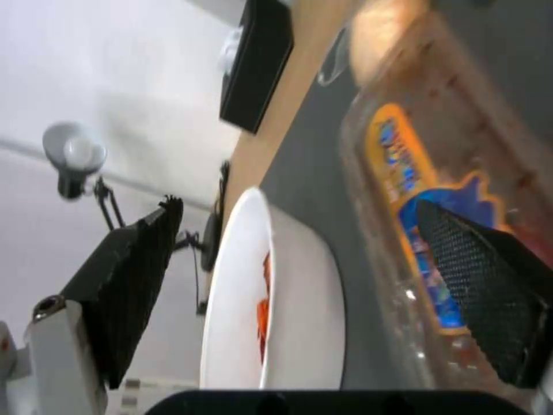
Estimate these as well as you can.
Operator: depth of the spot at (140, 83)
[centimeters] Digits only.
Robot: 72.0
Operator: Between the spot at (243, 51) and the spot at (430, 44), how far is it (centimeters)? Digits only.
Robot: 40.0
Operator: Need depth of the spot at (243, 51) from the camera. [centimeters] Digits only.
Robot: 56.4
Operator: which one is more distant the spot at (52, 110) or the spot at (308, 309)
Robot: spot at (52, 110)
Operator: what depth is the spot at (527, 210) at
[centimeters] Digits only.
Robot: 15.5
